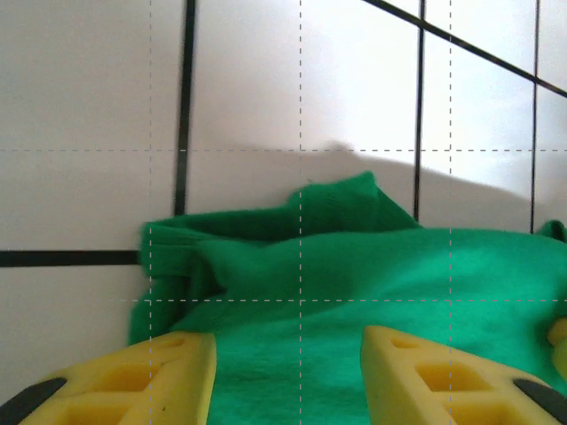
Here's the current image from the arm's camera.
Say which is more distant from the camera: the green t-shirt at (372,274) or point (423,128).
point (423,128)
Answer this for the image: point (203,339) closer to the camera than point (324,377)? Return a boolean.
true
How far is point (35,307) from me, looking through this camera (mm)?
82 millimetres
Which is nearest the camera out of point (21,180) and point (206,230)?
point (21,180)
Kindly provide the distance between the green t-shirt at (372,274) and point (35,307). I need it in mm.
86 millimetres
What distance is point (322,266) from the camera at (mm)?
99 millimetres
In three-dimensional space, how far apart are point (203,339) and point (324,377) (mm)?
44 millimetres
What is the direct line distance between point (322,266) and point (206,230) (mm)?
35 millimetres
